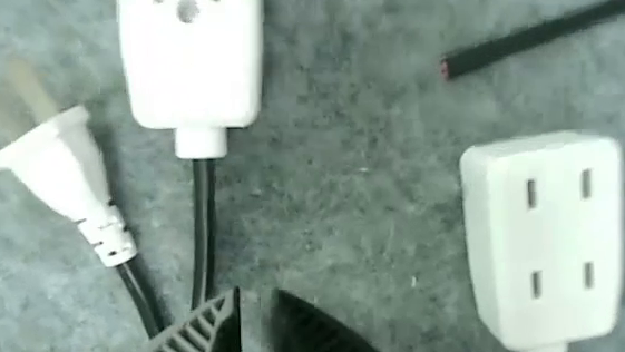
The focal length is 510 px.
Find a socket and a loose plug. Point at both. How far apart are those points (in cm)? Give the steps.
Socket: pixel (188, 35), depth ≈ 10.0 cm
Loose plug: pixel (58, 157), depth ≈ 10.9 cm
Offset in the image plane ≈ 3.8 cm
Depth offset = 10.9 - 10.0 = 0.9 cm
Distance = sqrt(offset in the image plane^2 + depth offset^2) = sqrt(3.8^2 + 0.9^2) = 3.9 cm
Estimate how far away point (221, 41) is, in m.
0.100
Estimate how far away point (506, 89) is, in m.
0.119
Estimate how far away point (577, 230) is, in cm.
10.5
